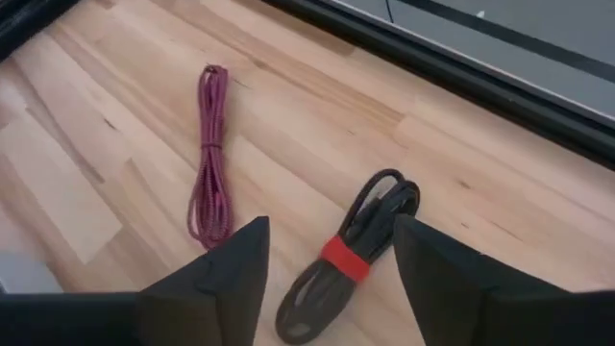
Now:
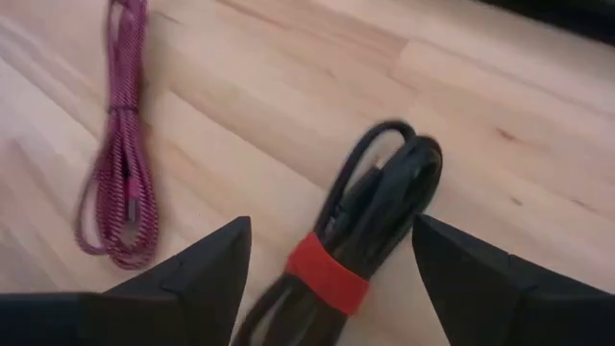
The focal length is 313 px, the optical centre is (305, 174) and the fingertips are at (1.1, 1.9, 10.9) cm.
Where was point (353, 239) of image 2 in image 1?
[362, 240]
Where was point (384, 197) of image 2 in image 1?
[382, 217]
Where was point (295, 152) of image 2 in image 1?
[326, 184]
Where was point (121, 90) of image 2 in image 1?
[211, 133]
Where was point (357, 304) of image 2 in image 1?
[363, 278]
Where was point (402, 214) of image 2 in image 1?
[392, 228]
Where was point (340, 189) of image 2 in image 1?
[355, 211]
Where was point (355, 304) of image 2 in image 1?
[361, 279]
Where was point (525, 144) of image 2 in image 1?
[474, 191]
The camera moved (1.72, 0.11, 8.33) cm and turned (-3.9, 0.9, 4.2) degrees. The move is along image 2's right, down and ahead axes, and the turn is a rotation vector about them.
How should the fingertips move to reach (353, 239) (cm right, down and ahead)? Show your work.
In image 1: (362, 240)
Lens distortion: small
With the camera's turn undone = (362, 240) rotated by (3.9, -0.9, -4.2) degrees = (360, 214)
Parallax in y = 214 - 239 = -25 px
Pixels from centre = 214 - 174 = 40 px
Depth = (focal length * move down - pixels from centre * move ahead) / parallax = (313 * 0.11 - 40 * 8.33) / (-25) = (34.43 - 333.2) / (-25) = -298.77 / (-25) = 12.0 cm
Right of the camera = (x - centre x) * depth / focal length = (353 - 305) * 12.0 / 313 = 1.8 cm
Down from the camera = (y - centre y) * depth / focal length = (239 - 174) * 12.0 / 313 = 2.5 cm
From the fingertips = (right, down, depth) - fingertips = (1.8, 2.5, 12.0) - (1.1, 1.9, 10.9) = (0.7, 0.6, 1.1) cm
If I closed now, would that point be between the fingertips? maybe
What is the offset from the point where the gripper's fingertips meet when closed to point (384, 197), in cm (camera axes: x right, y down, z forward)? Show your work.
In image 1: (382, 217)
Lens distortion: small
With the camera's turn undone = (382, 217) rotated by (3.9, -0.9, -4.2) degrees = (378, 190)
Parallax in y = 190 - 197 = -7 px, too small to triangulate
Depth by eye ~ 11.6 cm
Right of the camera = (x - centre x) * depth / focal length = (384 - 305) * 11.6 / 313 = 2.9 cm
Down from the camera = (y - centre y) * depth / focal length = (197 - 174) * 11.6 / 313 = 0.9 cm
From the fingertips = (right, down, depth) - fingertips = (2.9, 0.9, 11.6) - (1.1, 1.9, 10.9) = (1.8, -1.0, 0.7) cm
If I closed now, would that point be between the fingertips? maybe
